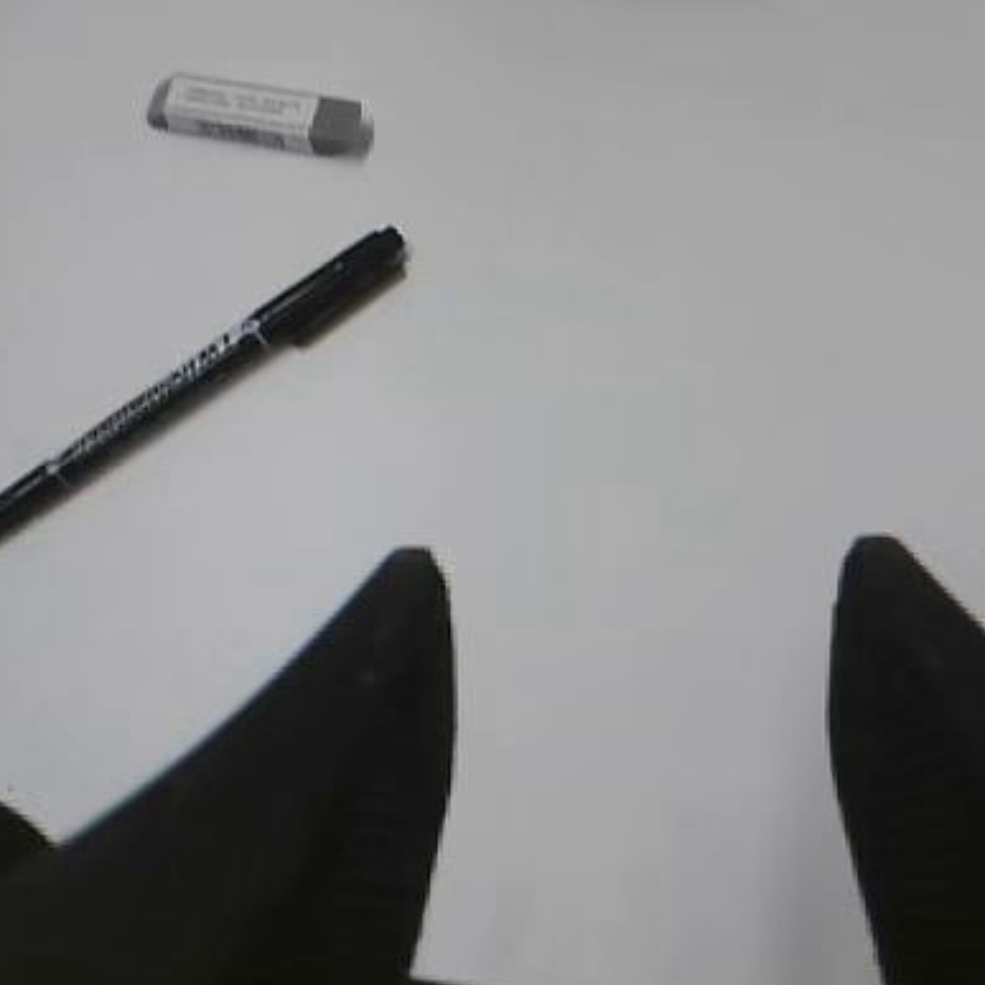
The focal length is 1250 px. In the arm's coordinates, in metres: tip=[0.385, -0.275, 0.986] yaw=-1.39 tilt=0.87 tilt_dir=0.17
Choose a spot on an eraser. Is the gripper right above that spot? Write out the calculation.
Eraser: pixel (271, 118)
Going straight down, the gripper lands at: (627, 843)
Gap right in the picture ≈ -0.107 m
Gap up in the picture ≈ 0.204 m
Picture right, in the arm's axes = (cos(yaw), sin(yaw)) = (cos(-1.39), sin(-1.39)) = (0.180, -0.984)
Picture up, in the arm's axes = (-sin(yaw), cos(yaw)) = (0.984, 0.180)
Move = gap right × picture right + gap up × picture up = -0.107 × (0.180, -0.984) + 0.204 × (0.984, 0.180) = (0.181, 0.142) m
New position = tip + move = (0.385, -0.275) + (0.181, 0.142) = (0.566, -0.133) m
Length of the move = √(0.181² + 0.142²) = 0.230 m
Lined up (within 0.02 m)? 0.230 ≥ 0.02, so no
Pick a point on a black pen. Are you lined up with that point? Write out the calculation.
Black pen: pixel (288, 321)
Going straight down, the gripper lands at: (627, 843)
Gap right in the picture ≈ -0.095 m
Gap up in the picture ≈ 0.136 m
Picture right, in the arm's axes = (cos(yaw), sin(yaw)) = (cos(-1.39), sin(-1.39)) = (0.180, -0.984)
Picture up, in the arm's axes = (-sin(yaw), cos(yaw)) = (0.984, 0.180)
Move = gap right × picture right + gap up × picture up = -0.095 × (0.180, -0.984) + 0.136 × (0.984, 0.180) = (0.117, 0.118) m
New position = tip + move = (0.385, -0.275) + (0.117, 0.118) = (0.502, -0.157) m
Length of the move = √(0.117² + 0.118²) = 0.166 m
Lined up (within 0.02 m)? 0.166 ≥ 0.02, so no
